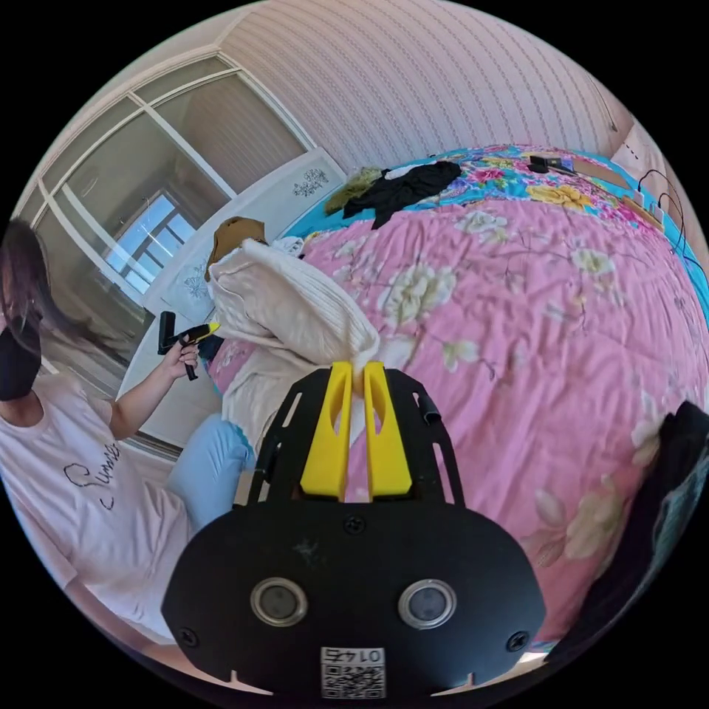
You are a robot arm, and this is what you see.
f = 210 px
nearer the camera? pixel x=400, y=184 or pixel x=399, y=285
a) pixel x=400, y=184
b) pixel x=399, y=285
b) pixel x=399, y=285
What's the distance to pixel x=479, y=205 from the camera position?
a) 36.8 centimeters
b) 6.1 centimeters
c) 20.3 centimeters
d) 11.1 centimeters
a) 36.8 centimeters
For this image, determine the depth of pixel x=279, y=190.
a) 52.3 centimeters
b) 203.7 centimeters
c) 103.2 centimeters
c) 103.2 centimeters
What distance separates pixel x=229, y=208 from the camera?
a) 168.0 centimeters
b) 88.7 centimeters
b) 88.7 centimeters
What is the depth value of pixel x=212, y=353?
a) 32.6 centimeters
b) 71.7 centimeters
b) 71.7 centimeters
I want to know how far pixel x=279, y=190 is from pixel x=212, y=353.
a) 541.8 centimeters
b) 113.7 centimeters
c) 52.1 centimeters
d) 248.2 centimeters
b) 113.7 centimeters
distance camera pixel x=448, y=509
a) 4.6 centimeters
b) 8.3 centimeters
a) 4.6 centimeters
